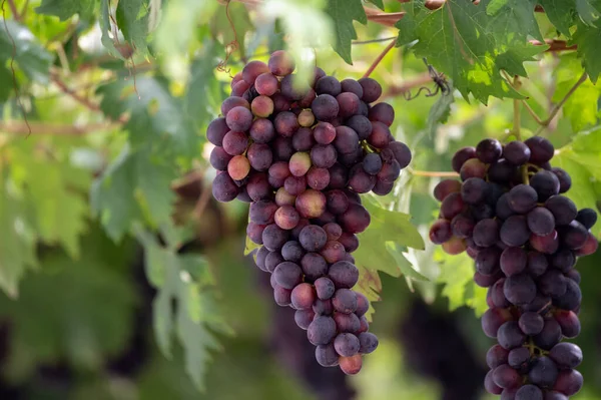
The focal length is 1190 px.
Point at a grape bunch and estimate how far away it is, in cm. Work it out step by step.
Position in the image: (309, 189)
Edges: (281, 51), (348, 373)
Span in the image = √((348 − 281)² + (373 − 51)²) = 329 px
Physical span ≈ 20.5 cm
Depth = focal length × physical span / span in the image = 1190 × 20.5 / 329 = 74.1 cm
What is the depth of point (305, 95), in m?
0.745
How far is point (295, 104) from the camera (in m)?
0.752
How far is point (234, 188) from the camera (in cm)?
75.8
